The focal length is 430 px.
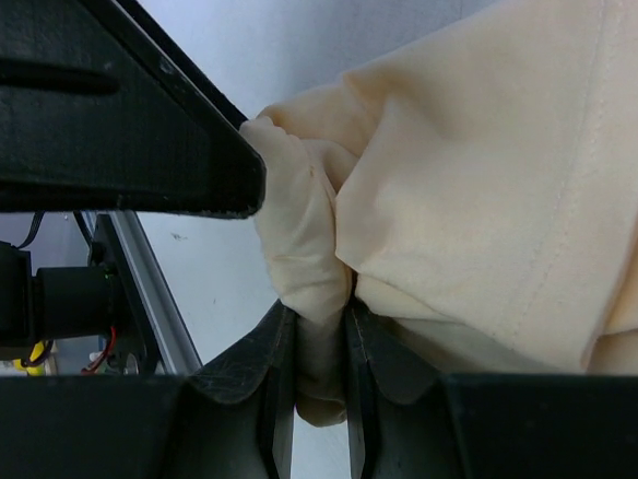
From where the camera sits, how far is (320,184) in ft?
0.41

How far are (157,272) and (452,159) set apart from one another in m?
0.28

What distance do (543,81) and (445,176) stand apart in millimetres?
32

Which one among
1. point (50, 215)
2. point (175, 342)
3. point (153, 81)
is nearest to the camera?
point (153, 81)

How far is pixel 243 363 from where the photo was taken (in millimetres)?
86

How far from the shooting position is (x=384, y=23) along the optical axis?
152mm

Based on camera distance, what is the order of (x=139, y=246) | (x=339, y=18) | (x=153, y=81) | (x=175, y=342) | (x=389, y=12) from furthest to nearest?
(x=139, y=246)
(x=175, y=342)
(x=339, y=18)
(x=389, y=12)
(x=153, y=81)

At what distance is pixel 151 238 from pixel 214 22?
0.553ft

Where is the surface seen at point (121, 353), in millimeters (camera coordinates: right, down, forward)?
(-170, 98, 369)

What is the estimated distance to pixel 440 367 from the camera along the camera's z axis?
0.12 metres

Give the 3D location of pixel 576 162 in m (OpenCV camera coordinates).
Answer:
(0.058, -0.017, 0.096)

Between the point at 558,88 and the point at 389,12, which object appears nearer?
the point at 558,88

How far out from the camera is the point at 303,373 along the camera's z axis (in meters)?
0.13

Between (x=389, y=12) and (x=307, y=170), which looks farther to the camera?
(x=389, y=12)

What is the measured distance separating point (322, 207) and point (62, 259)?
23.18 inches

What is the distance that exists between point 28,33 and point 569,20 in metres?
0.11

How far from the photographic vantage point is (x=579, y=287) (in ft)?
0.31

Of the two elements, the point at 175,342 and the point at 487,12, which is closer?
the point at 487,12

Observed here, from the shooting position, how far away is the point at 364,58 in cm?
16.0

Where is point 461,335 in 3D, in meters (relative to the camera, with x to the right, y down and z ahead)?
(0.039, 0.026, 0.118)

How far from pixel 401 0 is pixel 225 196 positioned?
10.2cm

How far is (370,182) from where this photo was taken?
5.01 inches

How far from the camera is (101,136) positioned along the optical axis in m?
0.08
